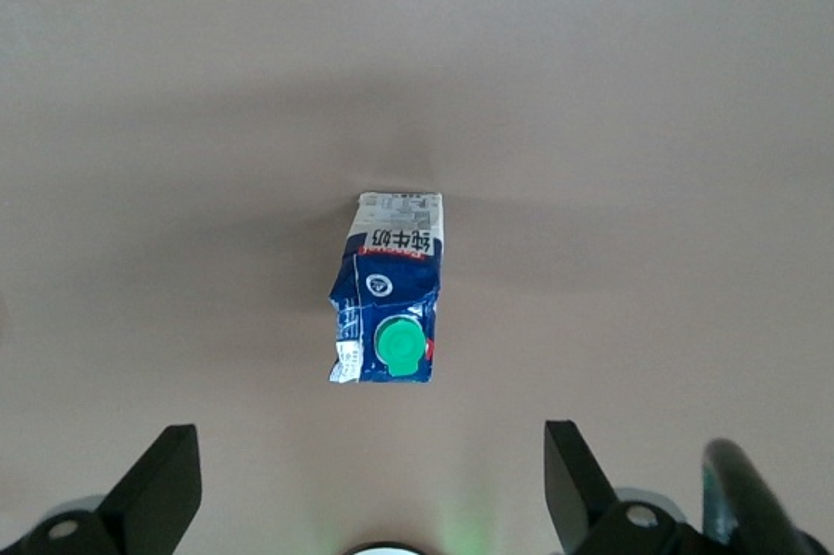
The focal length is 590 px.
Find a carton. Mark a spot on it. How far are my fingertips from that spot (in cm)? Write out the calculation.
Where the fingertips would meet: pixel (371, 431), depth ≈ 16.4 cm
Carton: pixel (394, 292), depth ≈ 37.5 cm
Forward = object depth − fingertip depth = 37.5 − 16.4 = 21.1 cm
Right of the fingertips ≈ 0.1 cm
Down from the fingertips ≈ -1.2 cm
Distance = √(forward² + right² + down²) = √(21.1² + 0.1² + (-1.2)²) = 21.1 cm
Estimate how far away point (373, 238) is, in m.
0.429
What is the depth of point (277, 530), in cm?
68.6
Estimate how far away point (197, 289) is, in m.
0.583
